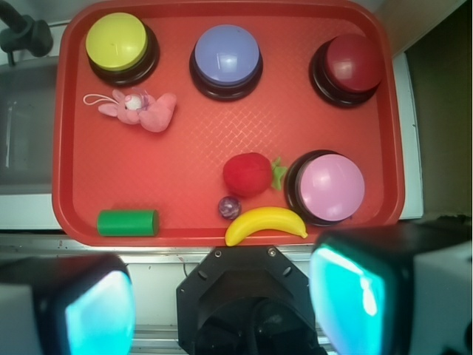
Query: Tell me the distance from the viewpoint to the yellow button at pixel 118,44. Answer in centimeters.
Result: 26.4 centimeters.
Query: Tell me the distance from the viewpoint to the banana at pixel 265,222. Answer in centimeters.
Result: 26.4 centimeters.
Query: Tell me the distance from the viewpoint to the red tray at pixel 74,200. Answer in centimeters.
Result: 28.0 centimeters.
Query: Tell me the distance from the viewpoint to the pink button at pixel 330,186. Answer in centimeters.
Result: 25.2 centimeters.
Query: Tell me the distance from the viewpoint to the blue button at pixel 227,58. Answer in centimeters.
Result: 26.1 centimeters.
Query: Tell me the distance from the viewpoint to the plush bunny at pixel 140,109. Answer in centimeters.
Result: 26.3 centimeters.
